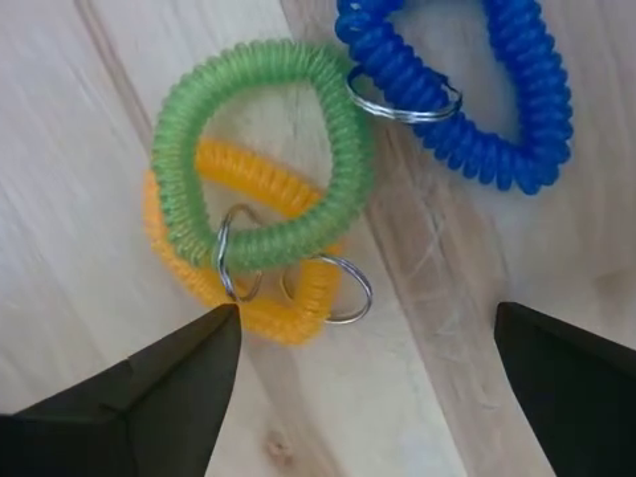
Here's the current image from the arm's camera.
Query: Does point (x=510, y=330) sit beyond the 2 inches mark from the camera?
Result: Yes
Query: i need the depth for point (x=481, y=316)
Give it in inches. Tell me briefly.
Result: Approximately 3.9 inches.
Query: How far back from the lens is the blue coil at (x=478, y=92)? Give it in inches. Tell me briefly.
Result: 3.5 inches or so.
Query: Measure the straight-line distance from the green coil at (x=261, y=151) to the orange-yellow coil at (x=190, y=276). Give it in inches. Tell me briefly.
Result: Straight line: 1.4 inches.
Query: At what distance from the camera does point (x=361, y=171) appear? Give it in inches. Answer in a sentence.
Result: It's about 3.6 inches away.
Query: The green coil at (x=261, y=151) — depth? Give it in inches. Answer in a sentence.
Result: The camera is 3.9 inches from the green coil at (x=261, y=151).
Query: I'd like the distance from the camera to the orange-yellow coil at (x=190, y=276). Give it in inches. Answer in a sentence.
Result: The depth is 4.1 inches.
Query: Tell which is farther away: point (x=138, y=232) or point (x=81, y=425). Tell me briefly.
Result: Point (x=138, y=232).
